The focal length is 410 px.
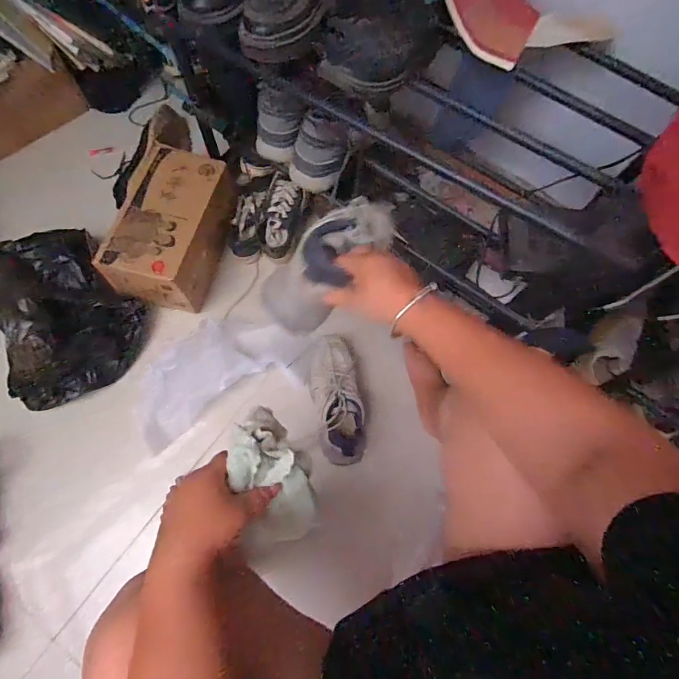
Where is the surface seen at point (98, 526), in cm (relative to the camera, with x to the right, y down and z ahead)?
(-48.7, 37.6, 82.9)

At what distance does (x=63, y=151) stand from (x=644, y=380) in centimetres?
138.9

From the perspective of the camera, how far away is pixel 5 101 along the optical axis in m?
0.974

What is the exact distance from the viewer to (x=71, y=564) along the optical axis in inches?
31.68

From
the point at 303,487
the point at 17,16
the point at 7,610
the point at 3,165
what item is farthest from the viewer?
the point at 3,165

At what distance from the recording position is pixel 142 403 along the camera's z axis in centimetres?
90.5

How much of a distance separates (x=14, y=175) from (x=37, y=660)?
1063 millimetres

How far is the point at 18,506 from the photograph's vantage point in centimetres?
81.7

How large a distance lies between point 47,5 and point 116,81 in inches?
7.85

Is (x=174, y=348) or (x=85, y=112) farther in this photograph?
(x=85, y=112)

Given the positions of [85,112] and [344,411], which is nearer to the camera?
[344,411]

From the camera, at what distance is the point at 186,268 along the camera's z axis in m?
0.841

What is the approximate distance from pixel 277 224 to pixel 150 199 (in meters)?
0.265

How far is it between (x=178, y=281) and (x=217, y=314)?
128 mm

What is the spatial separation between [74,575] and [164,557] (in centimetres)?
63.4

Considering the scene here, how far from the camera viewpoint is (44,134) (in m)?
1.060

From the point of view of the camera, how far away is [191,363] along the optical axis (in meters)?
0.920

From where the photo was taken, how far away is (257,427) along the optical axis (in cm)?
42.5

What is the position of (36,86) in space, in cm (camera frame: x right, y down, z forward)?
(-76.6, -63.8, 99.8)

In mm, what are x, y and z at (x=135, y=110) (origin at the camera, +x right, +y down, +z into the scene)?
(-580, -647, 1122)

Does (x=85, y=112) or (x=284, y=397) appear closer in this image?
(x=284, y=397)

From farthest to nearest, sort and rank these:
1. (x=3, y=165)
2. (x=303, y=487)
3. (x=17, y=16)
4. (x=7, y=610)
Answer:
(x=3, y=165) > (x=17, y=16) > (x=7, y=610) > (x=303, y=487)

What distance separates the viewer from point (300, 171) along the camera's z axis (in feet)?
2.349
